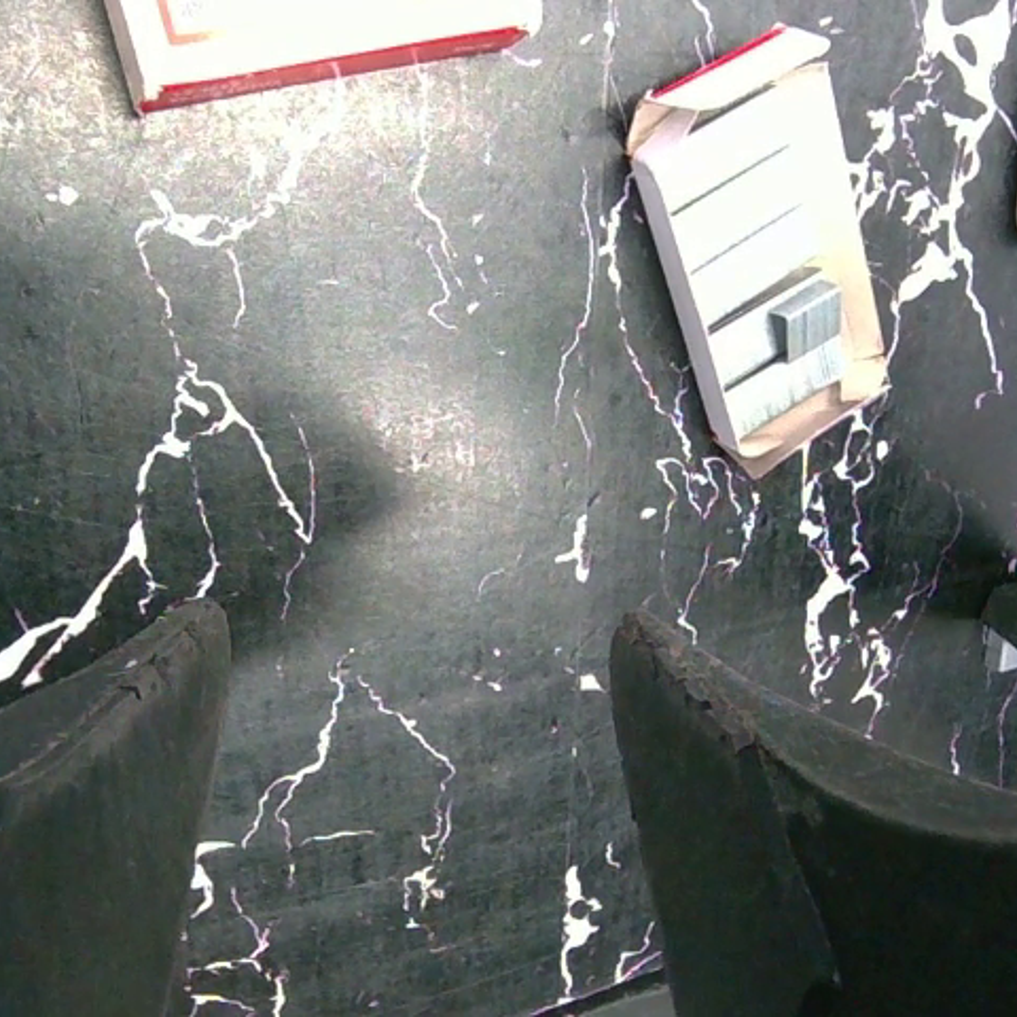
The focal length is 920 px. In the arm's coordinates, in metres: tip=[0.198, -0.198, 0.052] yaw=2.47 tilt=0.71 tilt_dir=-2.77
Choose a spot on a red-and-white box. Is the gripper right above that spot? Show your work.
Red-and-white box: pixel (206, 51)
Where the gripper would land: (339, 554)
Offset right in the picture ≈ -0.023 m
Offset up in the picture ≈ 0.087 m
Picture right, in the arm's axes = (cos(yaw), sin(yaw)) = (cos(2.47), sin(2.47)) = (-0.783, 0.622)
Picture up, in the arm's axes = (-sin(yaw), cos(yaw)) = (-0.622, -0.783)
Move = offset right × picture right + offset up × picture up = -0.023 × (-0.783, 0.622) + 0.087 × (-0.622, -0.783) = (-0.036, -0.082) m
Goal = tip + move = (0.198, -0.198) + (-0.036, -0.082) = (0.162, -0.280) m
Length of the move = √((-0.036)² + (-0.082)²) = 0.090 m
Lined up (within 0.02 m)? 0.090 ≥ 0.02, so no
